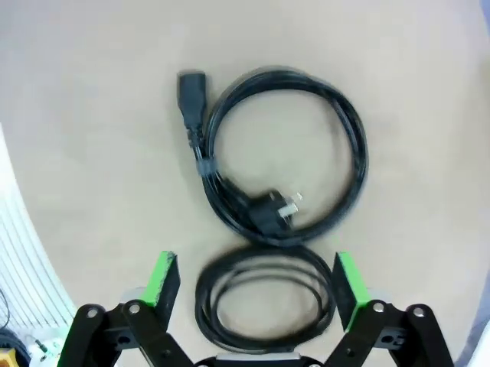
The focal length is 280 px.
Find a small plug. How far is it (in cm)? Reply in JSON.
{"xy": [271, 212], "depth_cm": 22.4}
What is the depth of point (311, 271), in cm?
27.4
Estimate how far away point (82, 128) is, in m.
0.216
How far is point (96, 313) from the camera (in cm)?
8.4
